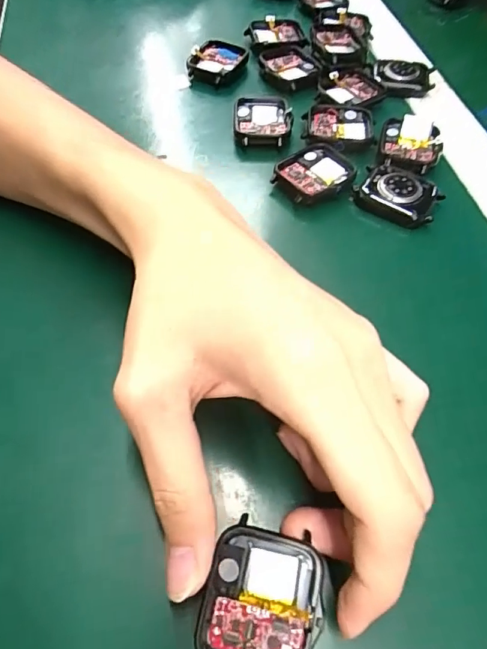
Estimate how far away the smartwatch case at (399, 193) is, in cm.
26.3
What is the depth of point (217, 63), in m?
0.33
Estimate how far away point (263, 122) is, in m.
0.29
